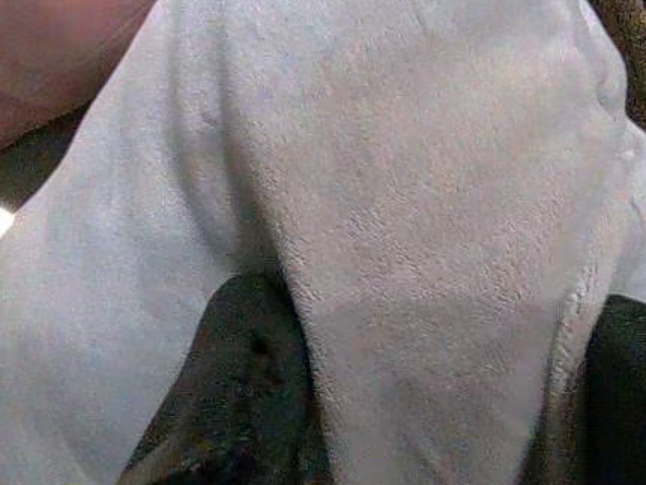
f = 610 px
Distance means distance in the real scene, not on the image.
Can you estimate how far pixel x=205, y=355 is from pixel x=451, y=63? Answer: Around 0.051 m.
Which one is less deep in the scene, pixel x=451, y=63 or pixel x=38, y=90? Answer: Pixel x=451, y=63.
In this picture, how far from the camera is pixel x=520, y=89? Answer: Around 0.085 m.
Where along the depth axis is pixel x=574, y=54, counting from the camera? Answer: Around 0.091 m.
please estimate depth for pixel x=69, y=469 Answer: Around 0.115 m.
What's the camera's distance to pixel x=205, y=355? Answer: Around 0.076 m.
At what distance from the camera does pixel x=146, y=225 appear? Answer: Around 0.107 m.
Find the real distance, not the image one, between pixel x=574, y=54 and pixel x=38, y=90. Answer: Around 0.282 m.
